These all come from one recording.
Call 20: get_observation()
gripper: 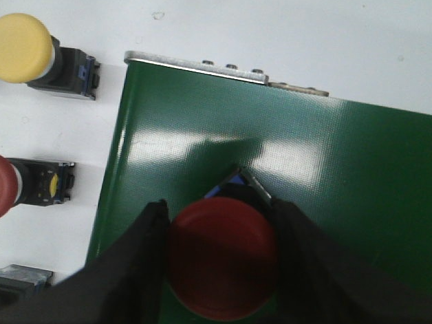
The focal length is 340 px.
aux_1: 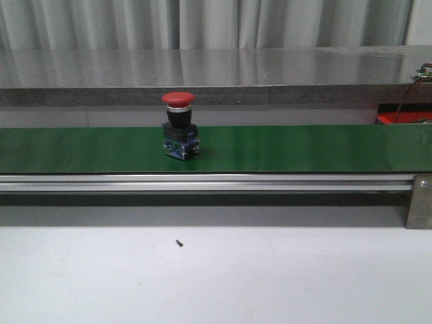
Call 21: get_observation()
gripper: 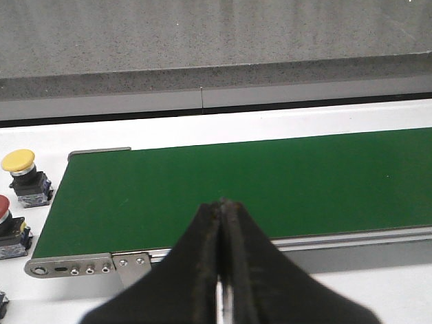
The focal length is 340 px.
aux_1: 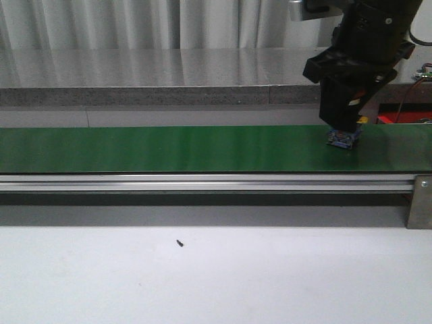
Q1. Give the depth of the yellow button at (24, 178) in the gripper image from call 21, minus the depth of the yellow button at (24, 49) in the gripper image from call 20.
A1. 24.5 cm

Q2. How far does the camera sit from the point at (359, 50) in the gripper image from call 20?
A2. 24.6 cm

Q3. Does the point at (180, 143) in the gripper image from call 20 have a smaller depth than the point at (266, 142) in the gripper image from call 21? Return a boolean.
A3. true

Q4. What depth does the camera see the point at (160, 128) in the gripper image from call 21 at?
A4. 58.0 cm

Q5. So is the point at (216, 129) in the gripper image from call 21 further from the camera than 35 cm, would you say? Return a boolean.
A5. true

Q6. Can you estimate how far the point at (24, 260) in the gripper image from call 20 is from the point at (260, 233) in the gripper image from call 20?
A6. 22.2 cm

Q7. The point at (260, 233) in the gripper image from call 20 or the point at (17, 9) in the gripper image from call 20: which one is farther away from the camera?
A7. the point at (17, 9) in the gripper image from call 20

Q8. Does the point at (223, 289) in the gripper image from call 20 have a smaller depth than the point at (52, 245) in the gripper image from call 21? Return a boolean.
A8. true

